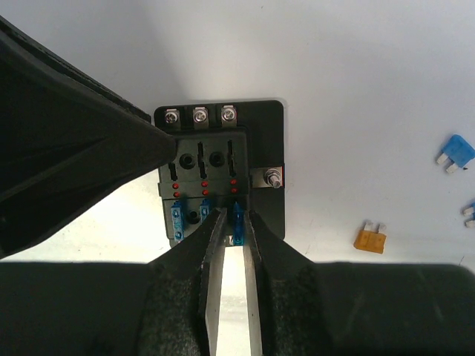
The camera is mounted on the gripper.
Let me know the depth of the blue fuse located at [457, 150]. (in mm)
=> 175
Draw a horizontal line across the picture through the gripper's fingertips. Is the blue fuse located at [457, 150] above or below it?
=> above
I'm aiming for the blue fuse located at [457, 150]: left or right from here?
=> right
